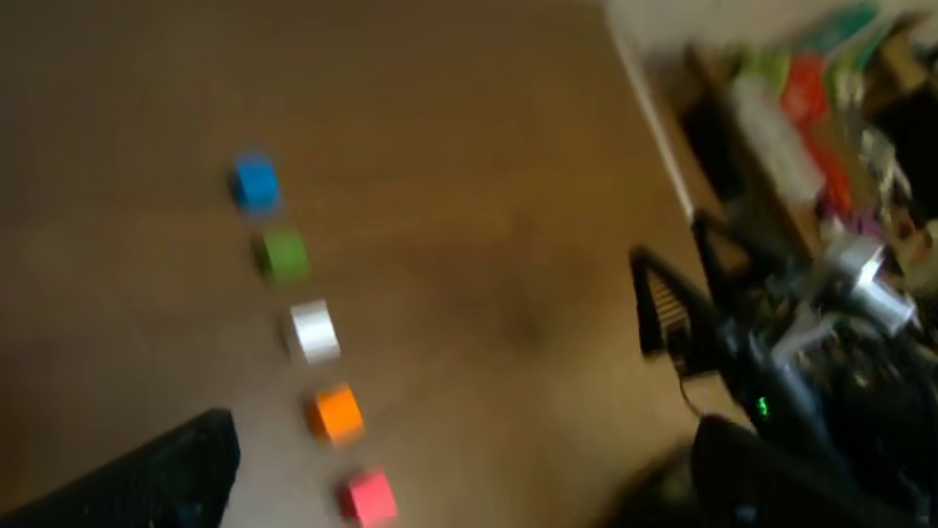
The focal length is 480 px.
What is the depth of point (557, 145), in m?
0.650
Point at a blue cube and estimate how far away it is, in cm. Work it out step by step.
Pixel: (255, 178)
Endpoints: (235, 183), (277, 183)
Size in the image = 277 − 235 = 42 px
Real size ≈ 2.9 cm
Distance from the camera = focal length × real size ÷ size in the image = 480 × 2.9 ÷ 42 = 33.1 cm
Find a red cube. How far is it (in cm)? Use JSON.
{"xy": [370, 505], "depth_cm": 32.2}
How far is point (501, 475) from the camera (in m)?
0.404
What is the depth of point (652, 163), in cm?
80.0
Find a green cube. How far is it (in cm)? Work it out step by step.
Pixel: (282, 251)
Endpoints: (260, 261), (303, 250)
Size in the image = √((303 − 260)² + (261 − 250)²) = 44 px
Real size ≈ 3.0 cm
Distance from the camera = focal length × real size ÷ size in the image = 480 × 3.0 ÷ 44 = 32.7 cm
